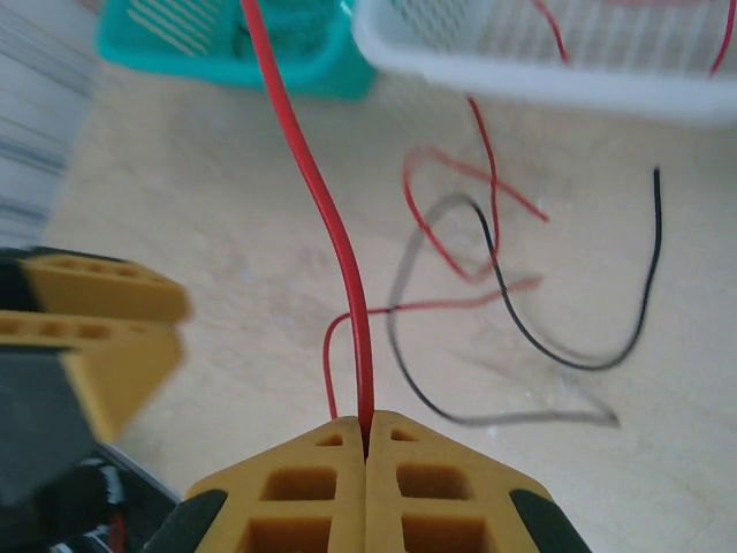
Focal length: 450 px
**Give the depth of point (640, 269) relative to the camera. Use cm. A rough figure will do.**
29 centimeters

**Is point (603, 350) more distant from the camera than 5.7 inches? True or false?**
True

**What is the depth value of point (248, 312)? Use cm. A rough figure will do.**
42 centimeters

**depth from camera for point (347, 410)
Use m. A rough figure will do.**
0.36 meters

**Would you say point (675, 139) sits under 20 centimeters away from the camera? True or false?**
False

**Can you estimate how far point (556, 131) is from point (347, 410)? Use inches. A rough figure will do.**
10 inches

